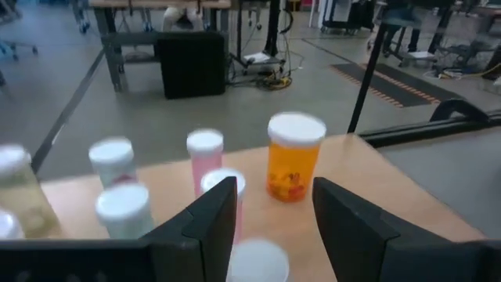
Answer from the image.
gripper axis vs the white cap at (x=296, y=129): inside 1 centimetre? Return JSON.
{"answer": false}
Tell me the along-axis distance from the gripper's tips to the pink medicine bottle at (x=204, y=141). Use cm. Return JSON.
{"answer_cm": 7.8}
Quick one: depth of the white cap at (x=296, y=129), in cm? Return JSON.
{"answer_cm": 19.5}
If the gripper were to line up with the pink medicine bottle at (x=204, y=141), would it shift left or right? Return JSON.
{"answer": "left"}
